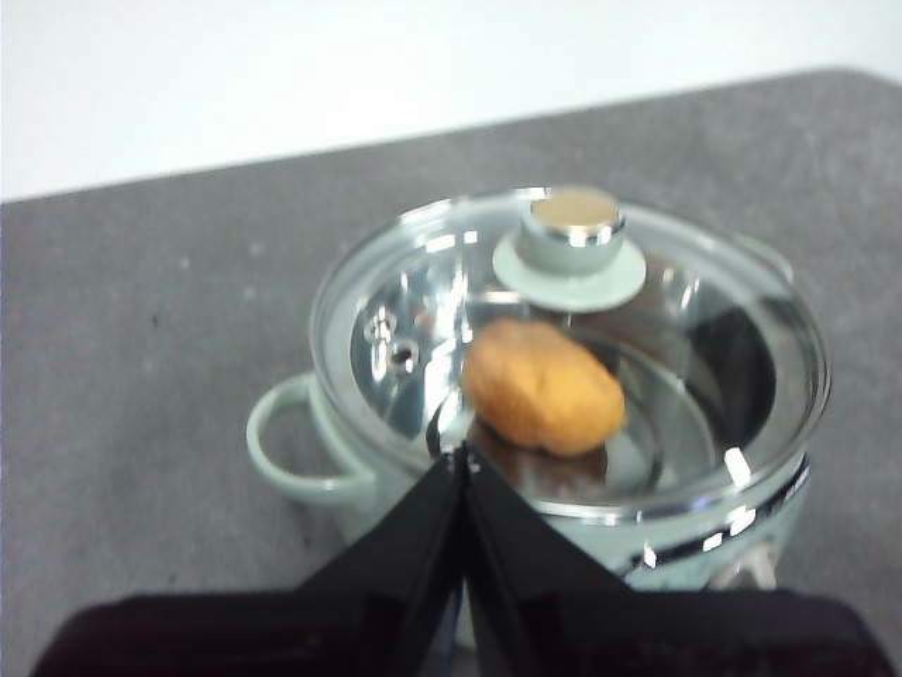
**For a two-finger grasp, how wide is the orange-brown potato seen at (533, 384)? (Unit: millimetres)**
The orange-brown potato seen at (533, 384): about 89mm.

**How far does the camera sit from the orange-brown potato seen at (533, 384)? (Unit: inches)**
13.1in or so.

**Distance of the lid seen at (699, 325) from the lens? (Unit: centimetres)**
That's 37.1cm.

